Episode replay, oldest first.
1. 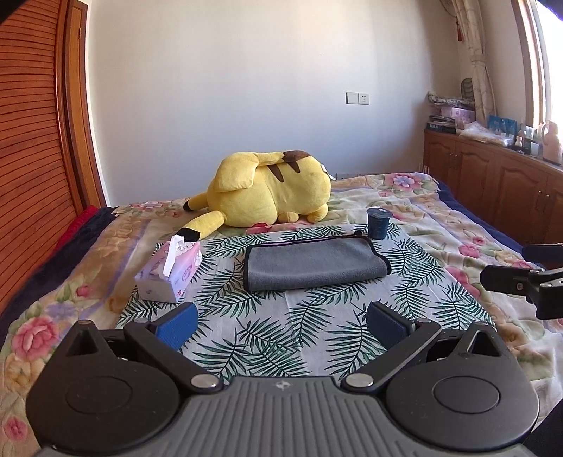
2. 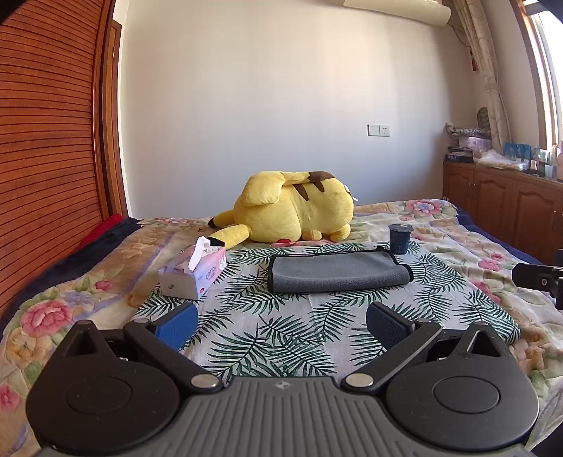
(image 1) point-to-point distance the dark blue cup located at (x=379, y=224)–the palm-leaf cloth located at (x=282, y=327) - 36.8 centimeters.
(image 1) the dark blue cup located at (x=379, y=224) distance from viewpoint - 61.3 centimeters.
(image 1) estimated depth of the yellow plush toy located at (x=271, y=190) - 75.6 centimeters.
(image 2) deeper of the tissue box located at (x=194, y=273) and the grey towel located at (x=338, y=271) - The grey towel.
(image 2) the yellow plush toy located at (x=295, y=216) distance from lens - 78.3 centimeters.
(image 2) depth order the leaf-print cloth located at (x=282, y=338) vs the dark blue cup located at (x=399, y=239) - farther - The dark blue cup.
